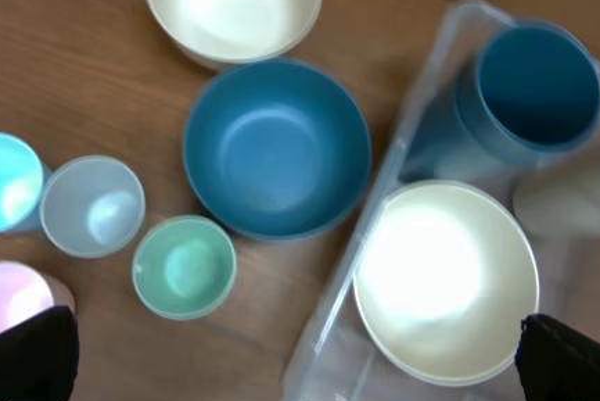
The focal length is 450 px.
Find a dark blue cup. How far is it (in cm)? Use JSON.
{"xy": [517, 113], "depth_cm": 35.6}
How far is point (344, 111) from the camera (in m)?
0.437
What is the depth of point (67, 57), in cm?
45.4
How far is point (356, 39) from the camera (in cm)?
51.3
